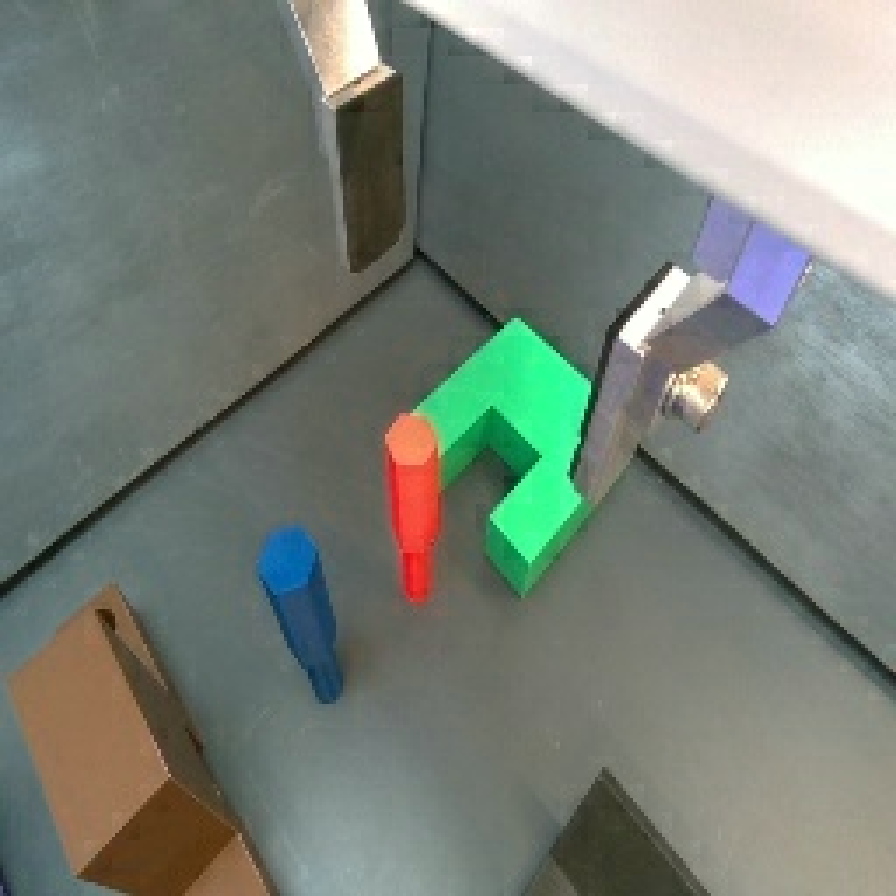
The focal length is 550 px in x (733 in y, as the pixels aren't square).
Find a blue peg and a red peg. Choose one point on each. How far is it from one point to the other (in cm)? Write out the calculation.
Blue peg: at (302, 614), depth ~ 21.1 cm
Red peg: at (418, 509), depth ~ 24.3 cm
Offset in the image plane ~ 5.1 cm
Depth offset = 24.3 - 21.1 = 3.2 cm
Straight-line distance = sqrt(offset in the image plane**2 + depth offset**2) = sqrt(5.1**2 + 3.2**2) = 6.0 cm
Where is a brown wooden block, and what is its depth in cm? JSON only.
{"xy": [124, 754], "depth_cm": 17.1}
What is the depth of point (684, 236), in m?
0.334
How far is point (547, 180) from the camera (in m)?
0.378
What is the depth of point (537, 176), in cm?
38.2
